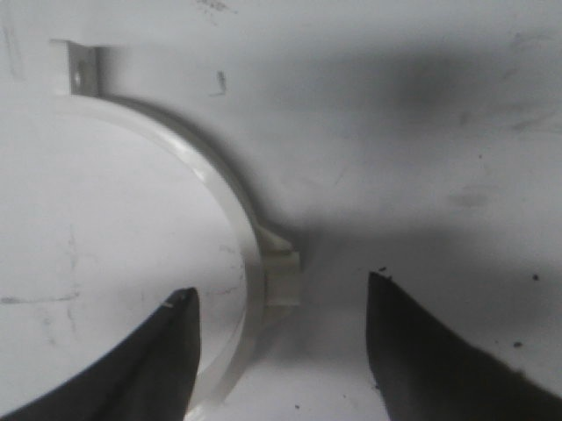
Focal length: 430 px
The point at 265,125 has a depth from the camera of 15 centimeters.
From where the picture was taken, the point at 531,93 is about 15 centimeters away.
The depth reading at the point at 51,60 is 14 centimeters.
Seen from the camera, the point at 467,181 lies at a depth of 16 centimeters.
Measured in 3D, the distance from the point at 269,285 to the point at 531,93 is 11 centimeters.
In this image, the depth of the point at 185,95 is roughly 15 centimeters.
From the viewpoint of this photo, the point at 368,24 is 15 centimeters away.
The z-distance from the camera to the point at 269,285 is 15 centimeters.
